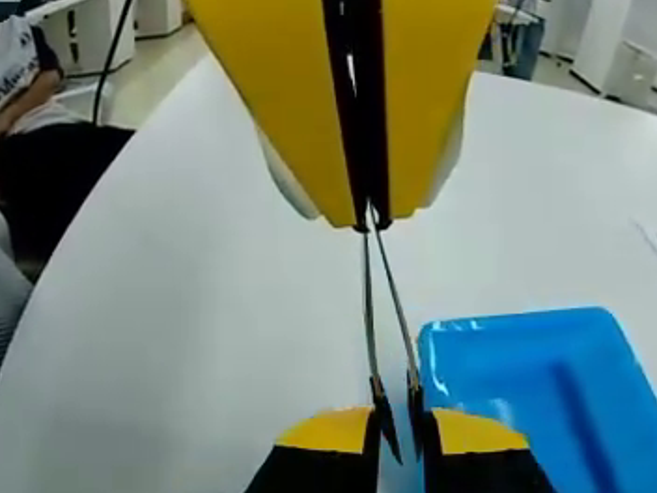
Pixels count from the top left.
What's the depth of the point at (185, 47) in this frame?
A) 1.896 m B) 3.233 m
B
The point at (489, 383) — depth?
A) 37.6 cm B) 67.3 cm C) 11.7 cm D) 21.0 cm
D
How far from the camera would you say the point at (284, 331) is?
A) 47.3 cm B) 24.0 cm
B
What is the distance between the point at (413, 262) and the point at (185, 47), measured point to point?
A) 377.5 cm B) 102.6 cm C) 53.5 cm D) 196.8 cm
A
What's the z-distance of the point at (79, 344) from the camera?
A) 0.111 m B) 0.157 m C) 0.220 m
C
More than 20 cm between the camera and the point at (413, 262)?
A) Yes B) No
A
